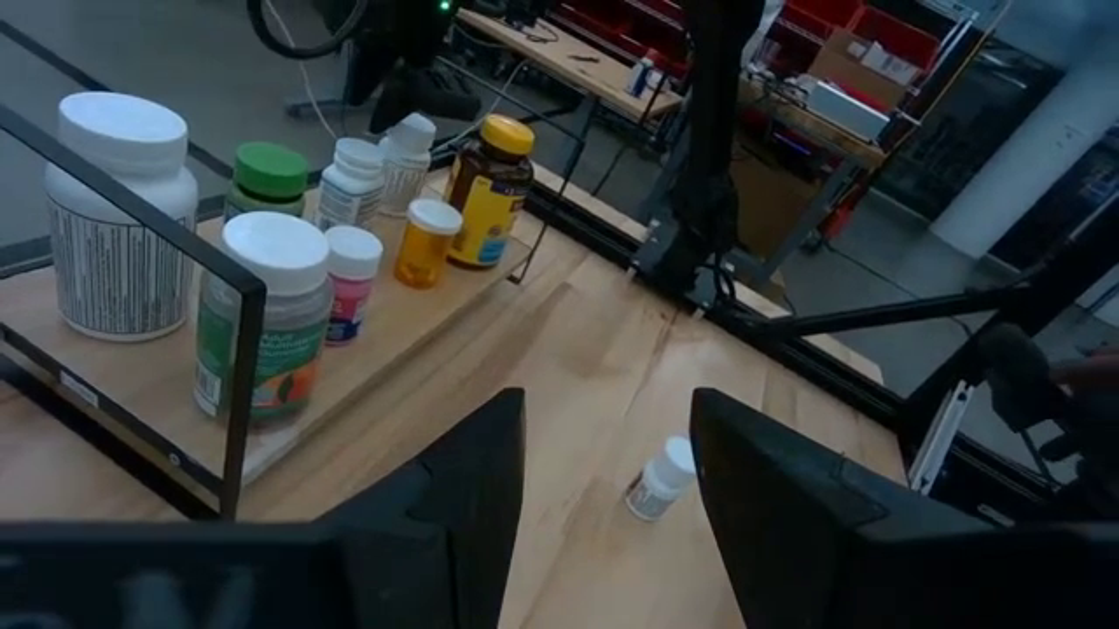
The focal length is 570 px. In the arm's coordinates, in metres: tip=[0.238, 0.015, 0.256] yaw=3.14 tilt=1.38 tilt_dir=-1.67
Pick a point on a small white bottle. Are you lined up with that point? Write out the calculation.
Small white bottle: at (667, 477)
Where the gripper would land, going straight down: below the picture
Gap right in the picture ≈ 0.175 m
Gap up in the picture ≈ 0.221 m
Picture right, in the arm's axes = (cos(yaw), sin(yaw)) = (cos(3.14), sin(3.14)) = (-1.000, 0.002)
Picture up, in the arm's axes = (-sin(yaw), cos(yaw)) = (-0.002, -1.000)
Move = gap right · picture right + gap up · picture up = 0.175 · (-1.000, 0.002) + 0.221 · (-0.002, -1.000) = (-0.175, -0.221) m
Goal = tip + move = (0.238, 0.015) + (-0.175, -0.221) = (0.063, -0.206) m
Length of the move = √((-0.175)² + (-0.221)²) = 0.282 m
Lined up (within 0.02 m)? 0.282 ≥ 0.02, so no
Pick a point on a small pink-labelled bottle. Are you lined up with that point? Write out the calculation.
Small pink-labelled bottle: at (355, 245)
Where the gripper would land, going straight down: below the picture
Gap right in the picture ≈ -0.096 m
Gap up in the picture ≈ 0.259 m
Picture right, in the arm's axes = (cos(yaw), sin(yaw)) = (cos(3.14), sin(3.14)) = (-1.000, 0.002)
Picture up, in the arm's axes = (-sin(yaw), cos(yaw)) = (-0.002, -1.000)
Move = gap right · picture right + gap up · picture up = -0.096 · (-1.000, 0.002) + 0.259 · (-0.002, -1.000) = (0.095, -0.259) m
Goal = tip + move = (0.238, 0.015) + (0.095, -0.259) = (0.333, -0.244) m
Length of the move = √(0.095² + (-0.259)²) = 0.276 m
Lined up (within 0.02 m)? 0.276 ≥ 0.02, so no
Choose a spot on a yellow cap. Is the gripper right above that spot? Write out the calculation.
Yellow cap: at (507, 133)
Where the gripper would land, going straight down: below the picture
Gap right in the picture ≈ -0.031 m
Gap up in the picture ≈ 0.415 m
Picture right, in the arm's axes = (cos(yaw), sin(yaw)) = (cos(3.14), sin(3.14)) = (-1.000, 0.002)
Picture up, in the arm's axes = (-sin(yaw), cos(yaw)) = (-0.002, -1.000)
Move = gap right · picture right + gap up · picture up = -0.031 · (-1.000, 0.002) + 0.415 · (-0.002, -1.000) = (0.030, -0.415) m
Goal = tip + move = (0.238, 0.015) + (0.030, -0.415) = (0.268, -0.400) m
Length of the move = √(0.030² + (-0.415)²) = 0.416 m
Lined up (within 0.02 m)? 0.416 ≥ 0.02, so no
